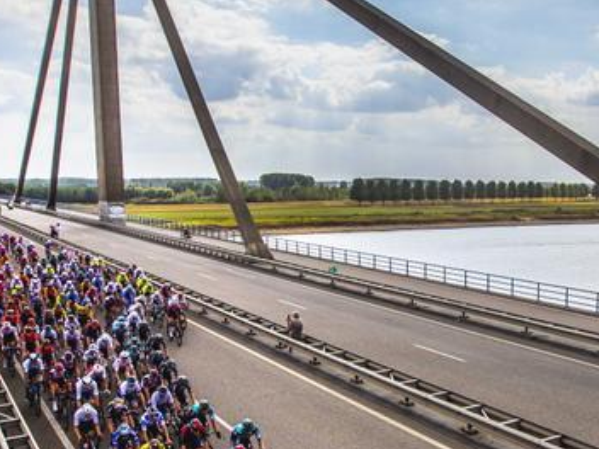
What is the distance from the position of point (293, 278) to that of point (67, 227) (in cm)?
4687

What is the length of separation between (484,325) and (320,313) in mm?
7080

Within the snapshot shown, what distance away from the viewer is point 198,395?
18.7 m

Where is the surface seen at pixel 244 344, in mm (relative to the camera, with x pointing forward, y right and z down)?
(24087, -1768, 4173)

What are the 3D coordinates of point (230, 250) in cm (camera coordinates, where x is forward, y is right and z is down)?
(5186, -467, 207)

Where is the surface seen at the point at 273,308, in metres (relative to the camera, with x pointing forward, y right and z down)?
(31.12, -1.02, 3.82)

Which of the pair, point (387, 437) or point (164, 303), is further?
point (164, 303)

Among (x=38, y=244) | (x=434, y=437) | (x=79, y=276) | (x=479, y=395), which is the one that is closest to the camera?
(x=434, y=437)

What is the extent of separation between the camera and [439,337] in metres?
24.5

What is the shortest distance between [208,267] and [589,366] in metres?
30.6

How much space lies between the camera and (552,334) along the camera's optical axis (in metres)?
24.0

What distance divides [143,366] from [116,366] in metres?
2.14

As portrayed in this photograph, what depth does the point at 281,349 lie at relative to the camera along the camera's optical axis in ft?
74.9

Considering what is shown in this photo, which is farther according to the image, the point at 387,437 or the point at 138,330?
the point at 138,330

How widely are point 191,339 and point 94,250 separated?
31.3 m

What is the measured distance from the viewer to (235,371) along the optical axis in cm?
2067

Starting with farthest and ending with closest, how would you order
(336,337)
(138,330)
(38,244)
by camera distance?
(38,244), (336,337), (138,330)

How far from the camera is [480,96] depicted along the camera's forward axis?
73.9ft

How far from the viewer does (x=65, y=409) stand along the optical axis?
17.1 metres

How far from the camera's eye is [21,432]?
624 inches

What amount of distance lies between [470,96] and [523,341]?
347 inches

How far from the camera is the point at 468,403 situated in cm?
1501

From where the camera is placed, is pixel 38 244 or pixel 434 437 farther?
pixel 38 244
